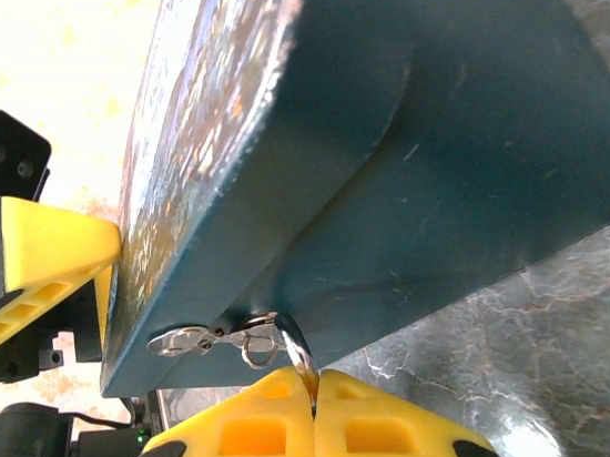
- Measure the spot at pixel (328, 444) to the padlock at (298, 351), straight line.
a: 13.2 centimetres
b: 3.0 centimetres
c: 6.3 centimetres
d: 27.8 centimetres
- b
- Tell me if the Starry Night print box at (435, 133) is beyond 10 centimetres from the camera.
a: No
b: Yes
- a
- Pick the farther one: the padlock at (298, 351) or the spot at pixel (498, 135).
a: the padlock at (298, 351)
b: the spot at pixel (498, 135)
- a
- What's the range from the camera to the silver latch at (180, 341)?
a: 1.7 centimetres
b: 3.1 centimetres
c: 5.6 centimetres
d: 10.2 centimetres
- d
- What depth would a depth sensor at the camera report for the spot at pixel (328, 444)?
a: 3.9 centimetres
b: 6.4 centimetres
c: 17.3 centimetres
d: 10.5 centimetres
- b
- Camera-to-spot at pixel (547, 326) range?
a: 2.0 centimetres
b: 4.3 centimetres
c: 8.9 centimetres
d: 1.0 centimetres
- c
